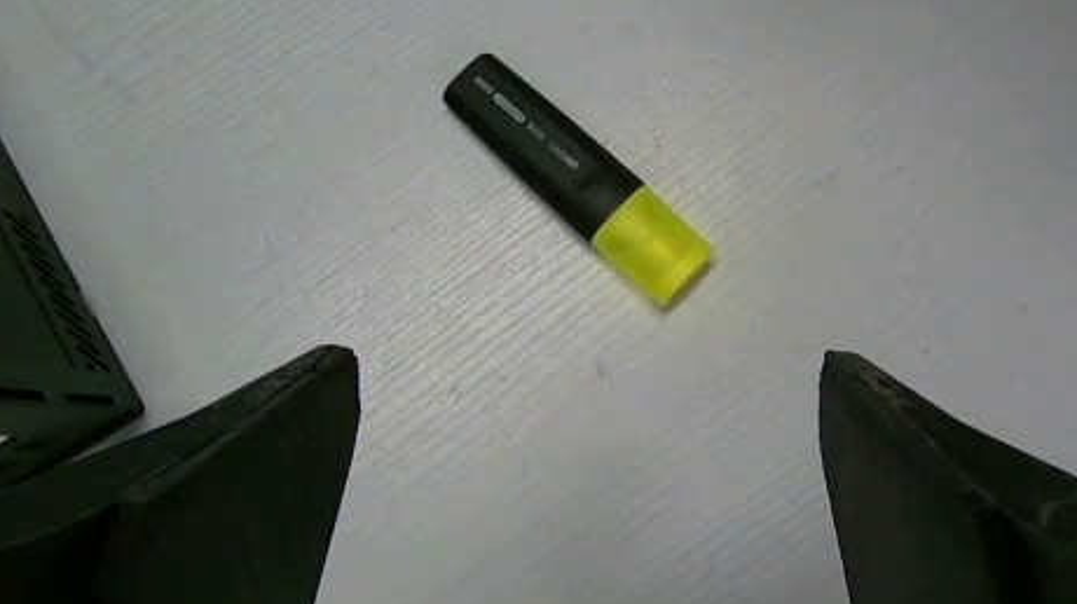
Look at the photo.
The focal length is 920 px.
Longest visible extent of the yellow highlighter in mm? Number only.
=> 105
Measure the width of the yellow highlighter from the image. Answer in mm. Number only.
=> 26
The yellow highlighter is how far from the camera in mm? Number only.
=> 305
